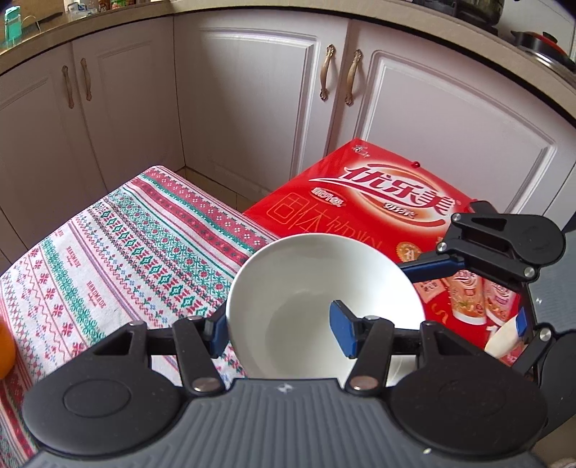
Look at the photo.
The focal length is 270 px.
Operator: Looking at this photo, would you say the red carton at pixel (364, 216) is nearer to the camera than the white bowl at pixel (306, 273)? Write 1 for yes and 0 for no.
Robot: 0
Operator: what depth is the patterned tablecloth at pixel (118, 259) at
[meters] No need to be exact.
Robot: 0.25 m
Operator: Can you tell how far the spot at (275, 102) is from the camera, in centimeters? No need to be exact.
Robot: 66 cm
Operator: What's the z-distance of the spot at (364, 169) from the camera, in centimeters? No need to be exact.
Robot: 42 cm
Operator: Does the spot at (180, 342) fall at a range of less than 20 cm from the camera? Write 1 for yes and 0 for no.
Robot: 1
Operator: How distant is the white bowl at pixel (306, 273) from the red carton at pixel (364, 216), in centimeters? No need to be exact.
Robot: 20 cm
